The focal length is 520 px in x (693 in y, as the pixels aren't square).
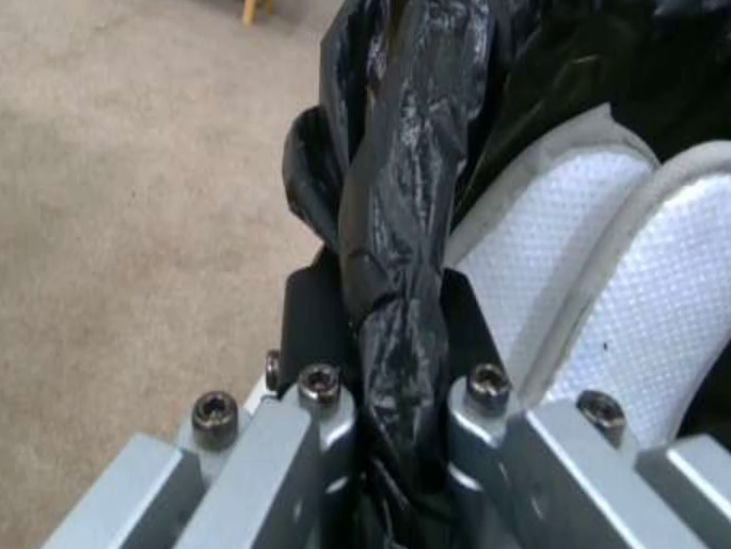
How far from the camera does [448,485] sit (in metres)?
0.091

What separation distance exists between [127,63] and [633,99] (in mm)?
1274

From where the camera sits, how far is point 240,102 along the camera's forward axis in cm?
127.0

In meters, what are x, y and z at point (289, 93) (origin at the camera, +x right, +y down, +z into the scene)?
(-0.208, -0.369, 1.396)

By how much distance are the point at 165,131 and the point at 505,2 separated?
3.470ft

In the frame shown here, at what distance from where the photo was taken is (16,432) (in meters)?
0.558

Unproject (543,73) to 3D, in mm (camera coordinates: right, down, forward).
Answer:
(58, -49, 174)

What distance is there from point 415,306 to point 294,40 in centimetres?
169.8

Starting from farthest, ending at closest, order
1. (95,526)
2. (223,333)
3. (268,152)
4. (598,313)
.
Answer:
1. (268,152)
2. (223,333)
3. (598,313)
4. (95,526)

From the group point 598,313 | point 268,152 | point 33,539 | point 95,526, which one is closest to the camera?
point 95,526

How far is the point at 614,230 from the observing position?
184 millimetres

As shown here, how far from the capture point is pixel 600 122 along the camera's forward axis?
0.189 metres

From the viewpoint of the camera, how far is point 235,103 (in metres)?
1.261

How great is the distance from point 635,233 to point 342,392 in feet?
0.426

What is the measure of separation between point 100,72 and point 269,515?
1299 millimetres

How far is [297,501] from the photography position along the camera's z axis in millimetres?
78

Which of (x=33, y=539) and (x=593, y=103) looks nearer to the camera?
(x=593, y=103)

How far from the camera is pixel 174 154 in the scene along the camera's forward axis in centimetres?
102.6

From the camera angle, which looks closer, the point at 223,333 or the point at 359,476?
the point at 359,476

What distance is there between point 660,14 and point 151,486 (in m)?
0.184

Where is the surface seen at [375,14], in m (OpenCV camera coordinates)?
(0.002, -0.050, 0.133)

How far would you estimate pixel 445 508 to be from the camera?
9.1 cm

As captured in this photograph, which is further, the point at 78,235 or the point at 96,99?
the point at 96,99
